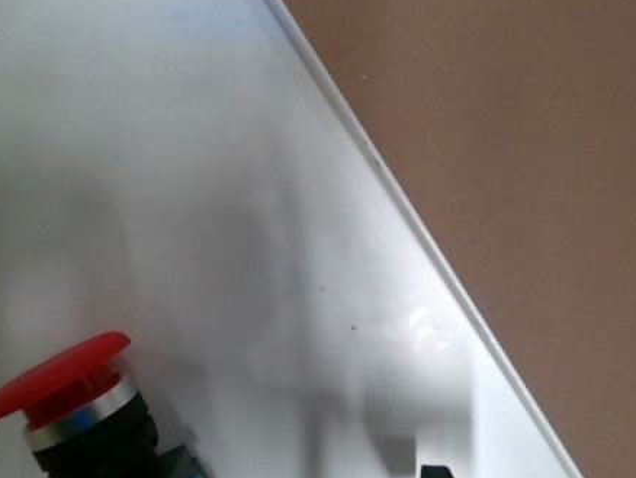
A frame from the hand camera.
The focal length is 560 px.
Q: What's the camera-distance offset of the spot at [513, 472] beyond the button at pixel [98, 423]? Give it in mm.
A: 29 millimetres
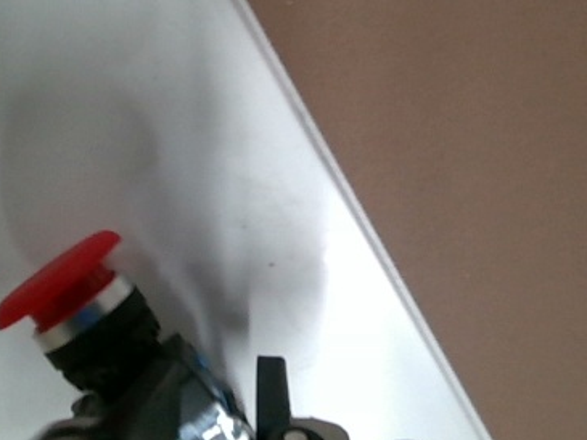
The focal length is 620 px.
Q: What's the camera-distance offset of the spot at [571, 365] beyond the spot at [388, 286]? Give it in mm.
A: 163 millimetres
